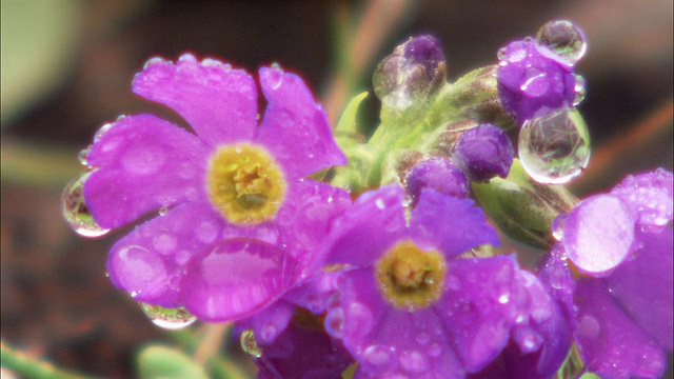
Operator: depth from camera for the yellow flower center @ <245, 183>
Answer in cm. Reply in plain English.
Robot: The depth is 6.1 cm.
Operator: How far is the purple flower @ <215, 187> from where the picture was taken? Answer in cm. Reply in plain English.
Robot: I'd estimate 5.9 cm.
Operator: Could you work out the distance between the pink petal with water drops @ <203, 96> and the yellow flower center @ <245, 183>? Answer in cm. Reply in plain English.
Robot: Straight line: 0.7 cm.
